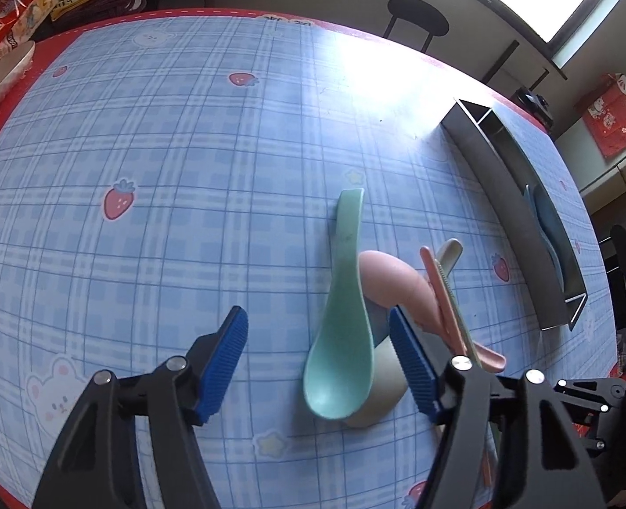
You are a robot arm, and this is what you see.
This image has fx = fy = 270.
Question: So how far away from us is the spot at (198, 27) in this picture (metres)? Round it.
Answer: Approx. 0.24 metres

Question: Depth comparison between the spot at (343, 172) and the spot at (462, 96): which is farther?
Answer: The spot at (462, 96)

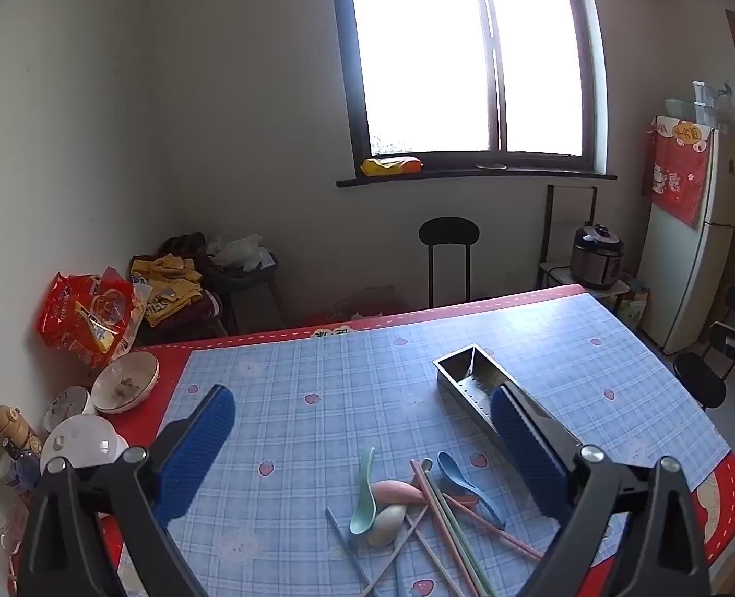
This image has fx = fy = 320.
Question: So how far away from us is the spot at (506, 507) in this picture (metres)? Round it.
Answer: Approx. 0.34 metres

Question: Depth comparison between the spot at (557, 360) and the spot at (367, 298): which is farther?
Answer: The spot at (367, 298)

